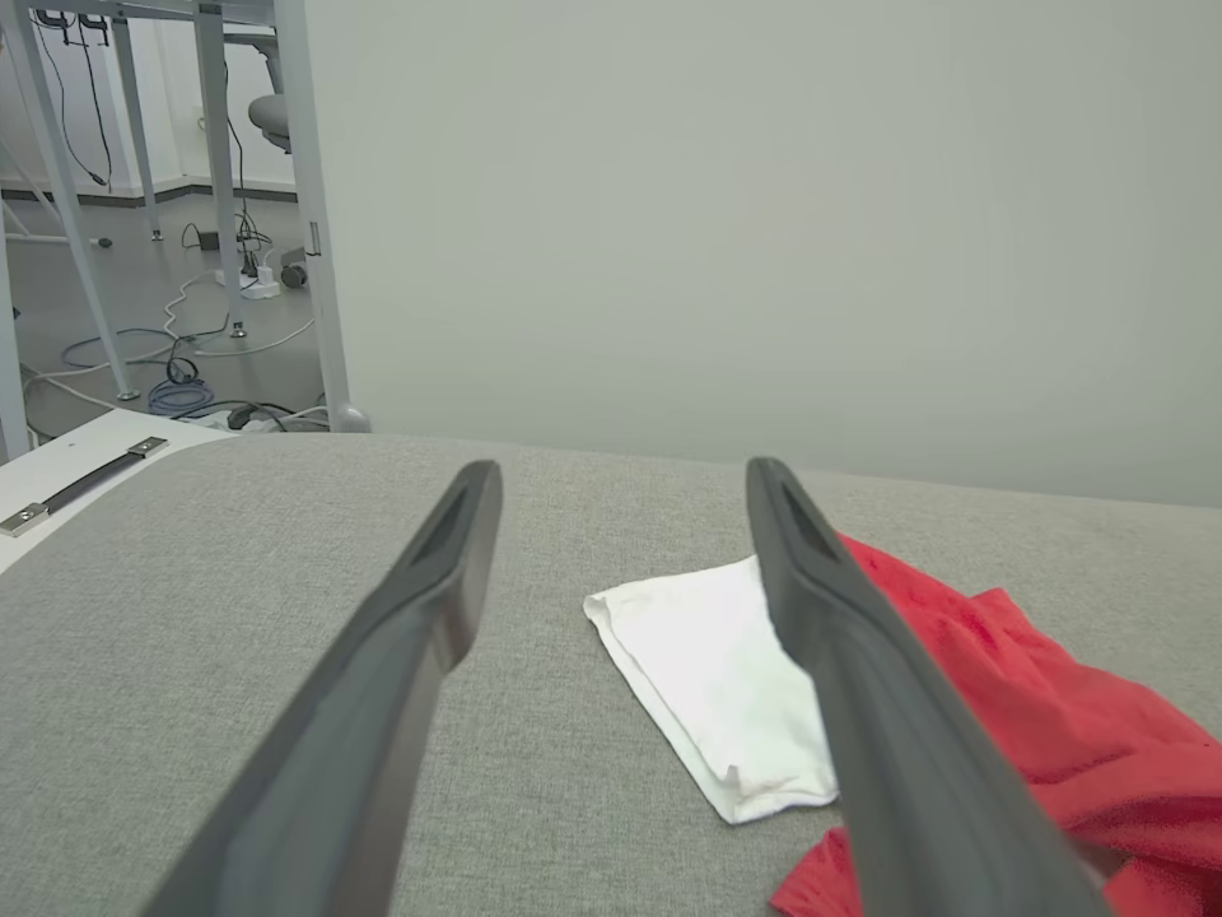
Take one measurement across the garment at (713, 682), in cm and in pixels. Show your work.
True size ~ 12.2 cm
Edge pixels: (665, 577), (773, 812)
Size in pixels = sqrt((773 - 665)**2 + (812 - 577)**2) = 259 px
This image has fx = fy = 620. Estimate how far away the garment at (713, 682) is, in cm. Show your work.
Depth = focal length * true size / size in pixels = 620 * 12.2 / 259 = 29.2 cm
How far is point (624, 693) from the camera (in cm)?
27.4
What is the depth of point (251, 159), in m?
2.450
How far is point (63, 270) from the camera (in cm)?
181.2
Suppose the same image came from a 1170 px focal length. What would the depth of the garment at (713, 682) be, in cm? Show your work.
Depth = focal length * true size / size in pixels = 1170 * 12.2 / 259 = 55.1 cm
